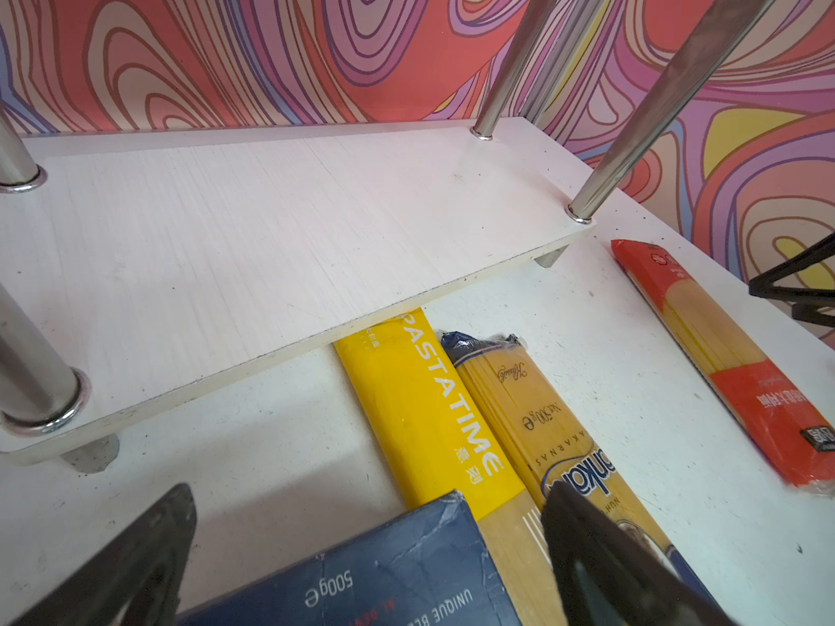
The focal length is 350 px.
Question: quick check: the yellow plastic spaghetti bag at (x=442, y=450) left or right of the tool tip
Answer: right

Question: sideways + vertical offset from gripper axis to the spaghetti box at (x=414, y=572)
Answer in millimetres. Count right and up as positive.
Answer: +20, -66

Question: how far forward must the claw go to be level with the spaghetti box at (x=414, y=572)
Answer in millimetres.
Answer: 20

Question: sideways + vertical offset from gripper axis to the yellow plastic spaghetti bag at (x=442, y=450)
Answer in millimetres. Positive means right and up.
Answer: +50, -90

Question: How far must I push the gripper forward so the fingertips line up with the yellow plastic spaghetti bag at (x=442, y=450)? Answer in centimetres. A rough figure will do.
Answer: 10

